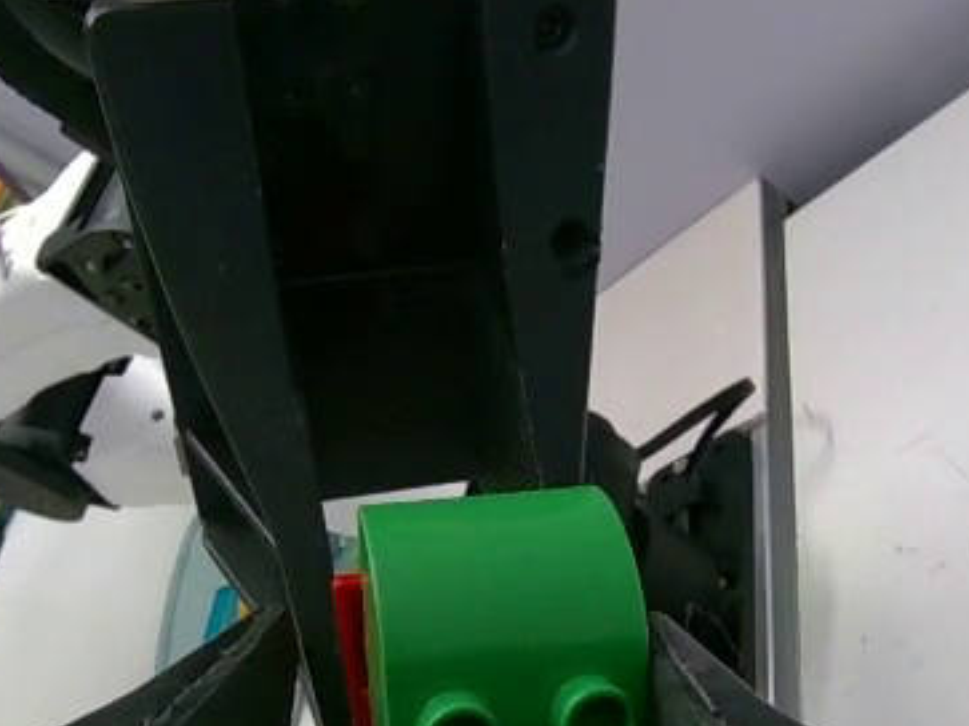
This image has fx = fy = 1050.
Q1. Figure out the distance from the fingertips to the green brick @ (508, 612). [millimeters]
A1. 27

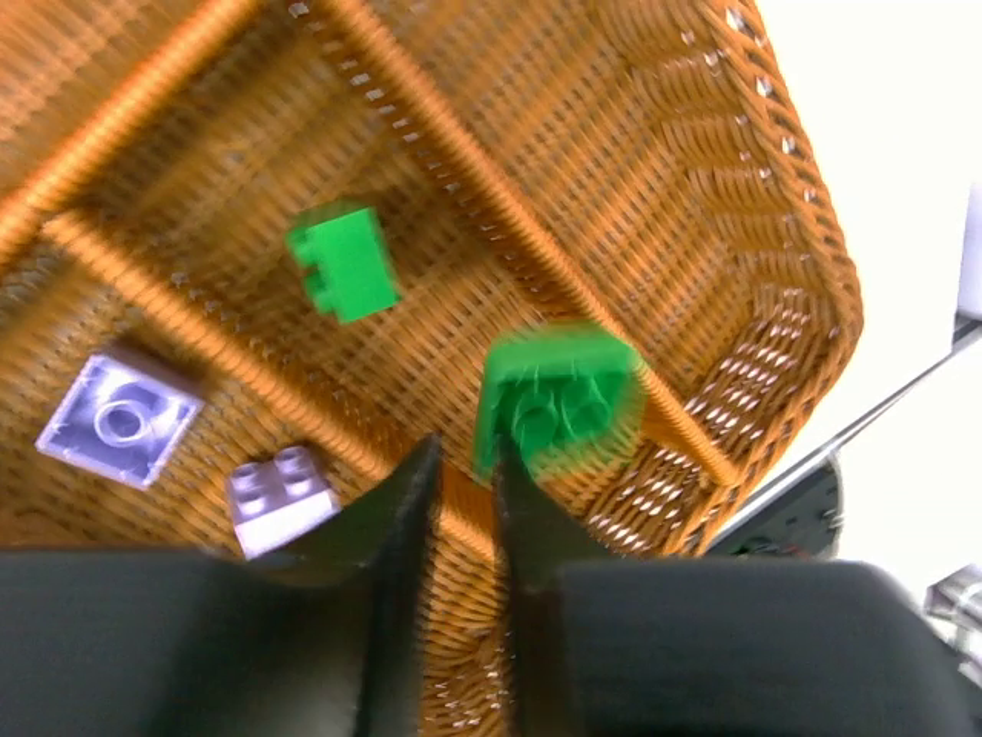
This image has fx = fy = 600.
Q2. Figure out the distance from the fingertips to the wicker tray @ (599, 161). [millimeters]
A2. 151

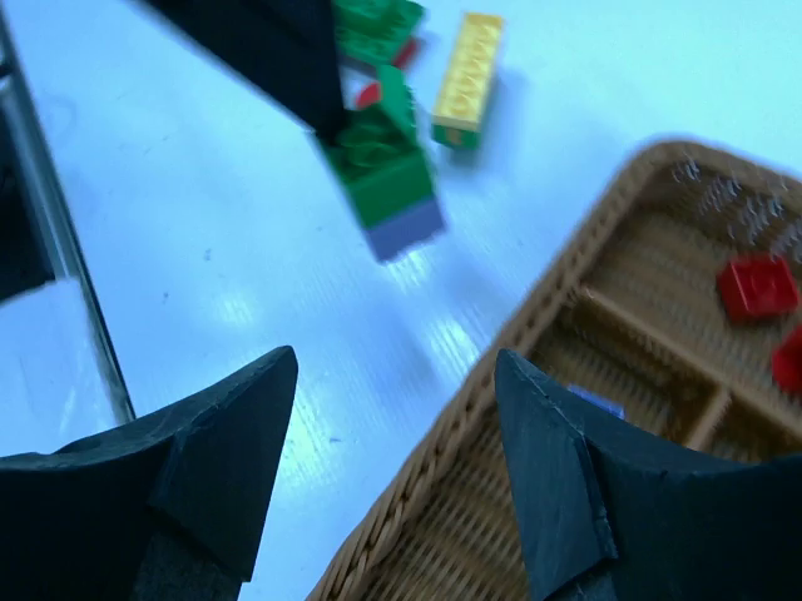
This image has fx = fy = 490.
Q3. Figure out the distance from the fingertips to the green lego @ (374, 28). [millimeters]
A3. 313

